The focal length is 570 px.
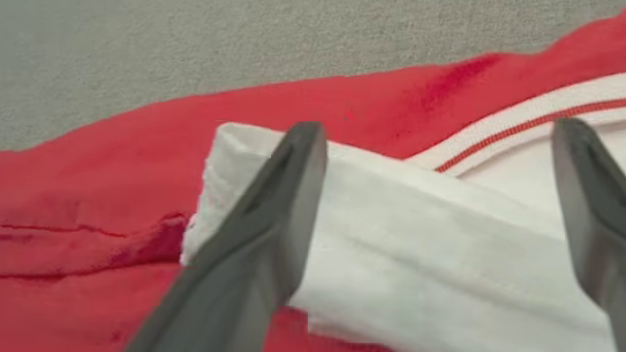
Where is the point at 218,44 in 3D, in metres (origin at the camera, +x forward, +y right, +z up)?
(0.309, -0.050, 0.070)

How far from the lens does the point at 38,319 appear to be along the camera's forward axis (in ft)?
0.775

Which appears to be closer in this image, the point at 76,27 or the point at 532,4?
the point at 532,4

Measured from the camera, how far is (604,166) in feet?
0.281

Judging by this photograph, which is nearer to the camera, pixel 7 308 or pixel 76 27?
pixel 7 308

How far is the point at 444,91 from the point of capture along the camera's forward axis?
188 millimetres

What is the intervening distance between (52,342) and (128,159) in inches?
2.72

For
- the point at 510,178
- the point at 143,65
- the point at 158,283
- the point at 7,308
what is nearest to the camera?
the point at 510,178

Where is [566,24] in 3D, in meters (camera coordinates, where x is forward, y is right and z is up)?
(0.199, 0.096, 0.057)

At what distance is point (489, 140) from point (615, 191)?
7.8cm

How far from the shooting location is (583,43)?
16.3 cm

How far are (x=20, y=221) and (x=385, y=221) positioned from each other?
7.00 inches

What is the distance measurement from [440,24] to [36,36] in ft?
1.135

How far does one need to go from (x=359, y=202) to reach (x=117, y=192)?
0.126 meters

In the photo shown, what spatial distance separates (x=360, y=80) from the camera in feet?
0.700

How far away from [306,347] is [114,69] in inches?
9.31

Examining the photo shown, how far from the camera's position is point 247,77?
10.86 inches

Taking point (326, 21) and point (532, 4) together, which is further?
point (326, 21)

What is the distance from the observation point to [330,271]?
13.8cm

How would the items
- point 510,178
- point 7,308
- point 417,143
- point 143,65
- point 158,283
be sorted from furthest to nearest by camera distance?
point 143,65 → point 7,308 → point 158,283 → point 417,143 → point 510,178

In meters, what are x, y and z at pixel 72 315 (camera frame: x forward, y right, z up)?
(0.223, -0.082, -0.047)

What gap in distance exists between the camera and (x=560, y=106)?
0.151 metres

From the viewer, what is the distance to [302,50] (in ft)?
0.884
